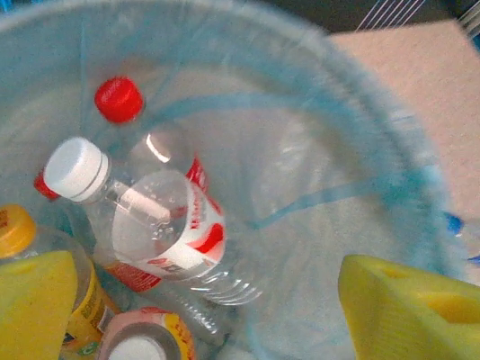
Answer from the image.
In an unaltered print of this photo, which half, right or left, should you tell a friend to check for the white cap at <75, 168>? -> left
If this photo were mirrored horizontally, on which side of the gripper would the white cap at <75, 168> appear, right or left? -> right
